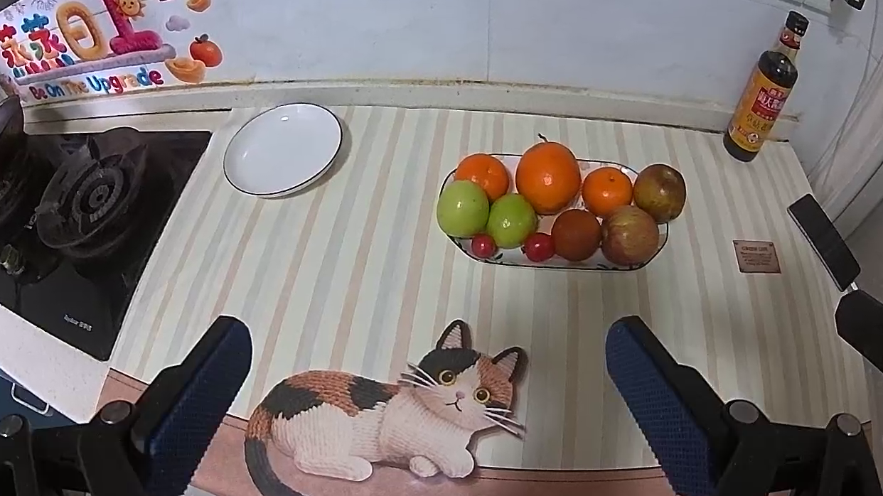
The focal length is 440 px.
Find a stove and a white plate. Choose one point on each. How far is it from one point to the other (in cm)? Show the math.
Stove: at (61, 242), depth ≈ 49.0 cm
White plate: at (286, 146), depth ≈ 60.8 cm
Offset across the image ≈ 38.3 cm
Depth offset = 60.8 − 49.0 = 11.8 cm
Distance = √(offset across the image² + depth offset²) = √(38.3² + 11.8²) = 40.1 cm
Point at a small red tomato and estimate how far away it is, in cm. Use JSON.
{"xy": [539, 249], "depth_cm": 44.6}
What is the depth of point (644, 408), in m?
0.085
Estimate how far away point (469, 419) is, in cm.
37.5
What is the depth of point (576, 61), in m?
0.555
